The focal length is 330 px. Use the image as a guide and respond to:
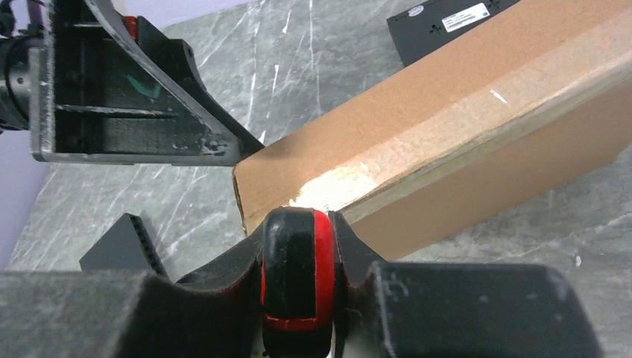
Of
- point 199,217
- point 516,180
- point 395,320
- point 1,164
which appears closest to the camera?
point 395,320

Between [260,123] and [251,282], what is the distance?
40.1cm

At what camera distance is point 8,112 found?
188 millimetres

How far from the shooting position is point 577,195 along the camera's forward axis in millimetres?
277

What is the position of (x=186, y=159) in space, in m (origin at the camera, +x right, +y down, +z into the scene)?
(-0.063, -0.010, 0.160)

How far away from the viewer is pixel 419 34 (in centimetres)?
37.5

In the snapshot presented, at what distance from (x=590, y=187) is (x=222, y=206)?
0.399 m

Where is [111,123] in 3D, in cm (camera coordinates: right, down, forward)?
(-9.9, -2.7, 15.7)

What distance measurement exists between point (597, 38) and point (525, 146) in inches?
2.23

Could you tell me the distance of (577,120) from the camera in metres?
0.168

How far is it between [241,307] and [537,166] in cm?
22.1

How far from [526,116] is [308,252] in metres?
0.124

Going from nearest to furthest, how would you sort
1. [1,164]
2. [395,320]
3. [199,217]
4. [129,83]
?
[395,320]
[129,83]
[199,217]
[1,164]

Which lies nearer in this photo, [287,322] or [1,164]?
[287,322]

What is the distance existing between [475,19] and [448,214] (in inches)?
9.72

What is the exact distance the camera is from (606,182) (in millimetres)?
272

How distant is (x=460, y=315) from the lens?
31 millimetres

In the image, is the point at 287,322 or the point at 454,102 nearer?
the point at 287,322

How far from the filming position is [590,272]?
25.5 centimetres

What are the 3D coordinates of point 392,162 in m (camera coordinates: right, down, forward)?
(0.038, -0.008, 0.159)

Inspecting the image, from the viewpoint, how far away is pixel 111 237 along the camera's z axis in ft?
1.525

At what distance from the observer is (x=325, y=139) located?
18.2 centimetres

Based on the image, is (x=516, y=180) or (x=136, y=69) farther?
(x=516, y=180)
